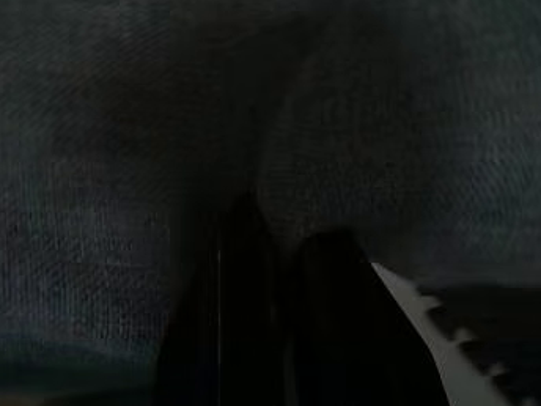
i need the depth for the spot at (128, 2)
Use cm. Roughly is fine. -> Around 9 centimeters
Is the spot at (318, 38) less than 20 centimeters out from the lens? -> Yes
Find the distance between the spot at (460, 221) and the camera. Use cm. Roughly is fine. -> Around 9 centimeters
distance camera the spot at (46, 181)
Use cm. Roughly is fine. -> Around 9 centimeters
Compute the depth of the spot at (95, 235) in camera coordinates. Use cm. Roughly is fine. -> Around 9 centimeters
